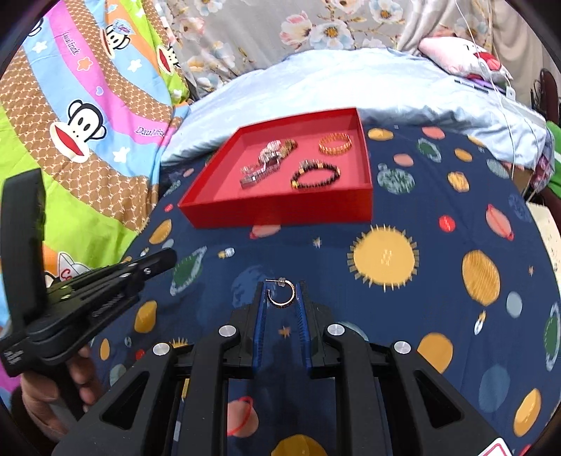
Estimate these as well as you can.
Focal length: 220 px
Depth of the pale blue quilt at (386, 80) minus depth of the silver watch at (261, 167)? Use m.
0.10 m.
Please tell me the depth of the red tray at (280, 211) as seen from the camera. Use m.
0.24 m.
Could you work out the distance between the navy planet-print cloth at (439, 245) and the silver watch at (261, 167)? Use m.
0.29 m.
For this image, determine the depth of the point at (412, 215). Use m.
0.21 m.
